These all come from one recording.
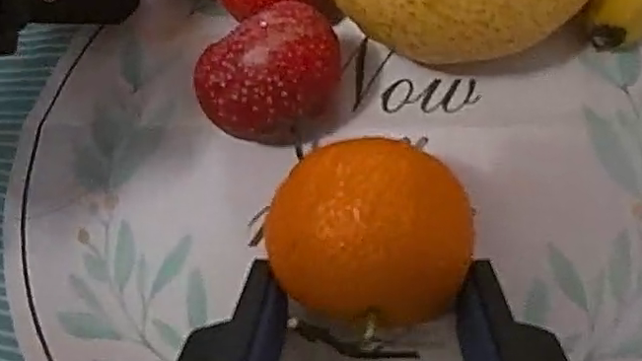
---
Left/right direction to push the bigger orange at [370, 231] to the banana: right.
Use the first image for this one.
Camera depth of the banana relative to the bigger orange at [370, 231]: farther.
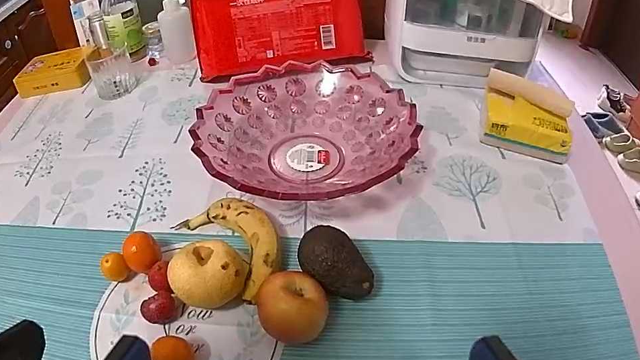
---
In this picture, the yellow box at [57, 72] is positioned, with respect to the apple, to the left.
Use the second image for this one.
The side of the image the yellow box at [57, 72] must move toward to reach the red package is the right.
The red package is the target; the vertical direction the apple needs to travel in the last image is up.
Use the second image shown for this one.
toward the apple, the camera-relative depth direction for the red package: closer
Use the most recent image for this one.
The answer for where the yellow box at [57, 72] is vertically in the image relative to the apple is up.
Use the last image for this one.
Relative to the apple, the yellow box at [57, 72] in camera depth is farther.
